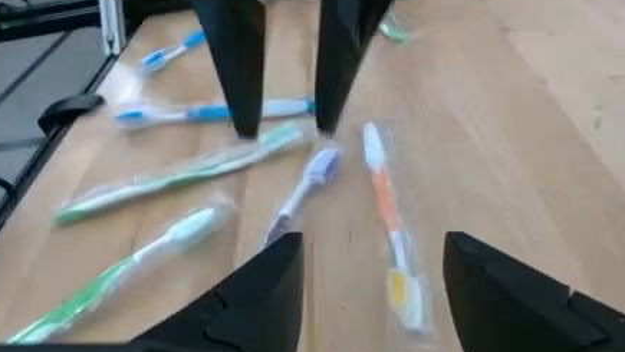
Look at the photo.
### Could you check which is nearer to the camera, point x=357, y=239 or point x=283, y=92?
Point x=357, y=239, by the look of it.

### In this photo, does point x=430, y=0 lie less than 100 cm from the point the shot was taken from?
Yes

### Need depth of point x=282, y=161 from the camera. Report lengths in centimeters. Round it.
It's roughly 34 cm from the lens.

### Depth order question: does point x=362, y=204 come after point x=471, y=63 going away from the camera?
No

